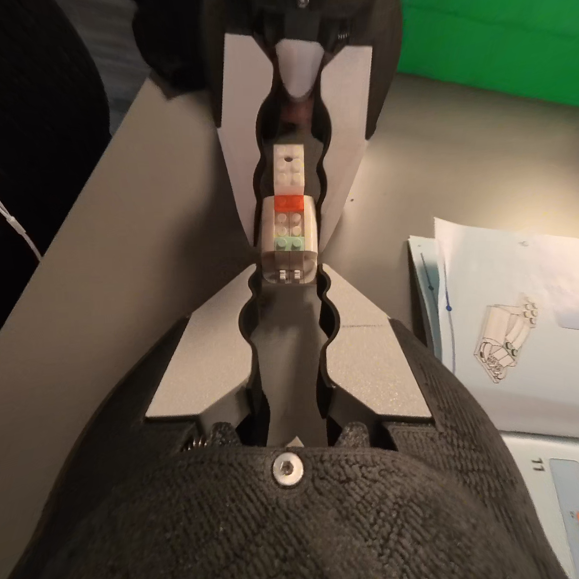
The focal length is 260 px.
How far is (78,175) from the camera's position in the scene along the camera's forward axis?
0.203 meters

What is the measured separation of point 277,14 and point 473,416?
0.180m

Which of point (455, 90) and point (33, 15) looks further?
point (455, 90)

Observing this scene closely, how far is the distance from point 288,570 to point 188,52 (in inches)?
12.42

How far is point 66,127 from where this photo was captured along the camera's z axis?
0.193m

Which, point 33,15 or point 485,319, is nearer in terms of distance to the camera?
point 485,319

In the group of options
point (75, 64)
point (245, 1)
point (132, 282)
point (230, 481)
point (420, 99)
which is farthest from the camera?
point (420, 99)

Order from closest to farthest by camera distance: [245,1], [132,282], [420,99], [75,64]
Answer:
[245,1]
[132,282]
[75,64]
[420,99]

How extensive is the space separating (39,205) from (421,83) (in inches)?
13.62

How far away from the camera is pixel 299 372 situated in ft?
0.486

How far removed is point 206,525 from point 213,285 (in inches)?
5.16

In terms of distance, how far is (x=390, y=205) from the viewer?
19.8 centimetres

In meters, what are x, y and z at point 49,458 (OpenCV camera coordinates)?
(-0.115, 0.081, 0.124)

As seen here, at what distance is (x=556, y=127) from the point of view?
0.250 metres

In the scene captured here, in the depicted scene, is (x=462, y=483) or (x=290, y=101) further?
(x=290, y=101)

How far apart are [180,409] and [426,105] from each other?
317 mm

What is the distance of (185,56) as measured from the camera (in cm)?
22.1

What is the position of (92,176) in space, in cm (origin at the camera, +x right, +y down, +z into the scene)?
(-14.0, -8.0, 18.5)

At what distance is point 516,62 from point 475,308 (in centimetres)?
25.8

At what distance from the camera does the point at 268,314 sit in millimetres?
159

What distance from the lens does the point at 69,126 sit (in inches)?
7.72

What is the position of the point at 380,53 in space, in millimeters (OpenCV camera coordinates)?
(45, -115, 126)

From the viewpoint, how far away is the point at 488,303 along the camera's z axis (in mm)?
145
